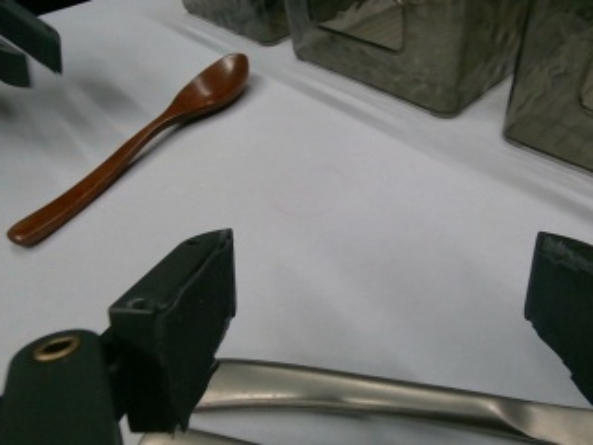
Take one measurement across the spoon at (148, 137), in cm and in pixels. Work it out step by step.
Physical span ≈ 17.4 cm
Edge pixels: (11, 241), (247, 64)
Span in the image = sqrt((247 - 11)^2 + (241 - 64)^2) = 295 px
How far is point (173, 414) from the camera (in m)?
0.066
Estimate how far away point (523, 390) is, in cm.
12.9
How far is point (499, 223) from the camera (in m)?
0.177
